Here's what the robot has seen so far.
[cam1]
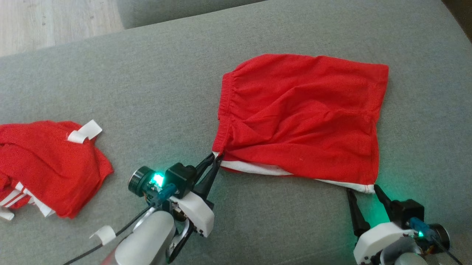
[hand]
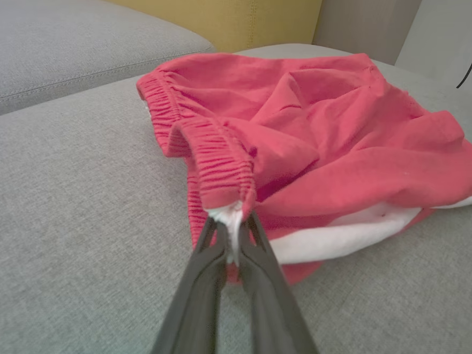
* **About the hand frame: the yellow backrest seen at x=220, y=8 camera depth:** 0.635 metres
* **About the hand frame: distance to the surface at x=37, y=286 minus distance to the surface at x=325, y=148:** -0.083 metres
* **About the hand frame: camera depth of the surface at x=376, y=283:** 0.140 metres
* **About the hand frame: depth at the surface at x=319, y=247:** 0.137 metres
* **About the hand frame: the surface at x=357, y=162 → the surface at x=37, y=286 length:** 0.195 metres
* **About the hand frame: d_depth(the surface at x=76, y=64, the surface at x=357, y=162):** 0.261 metres
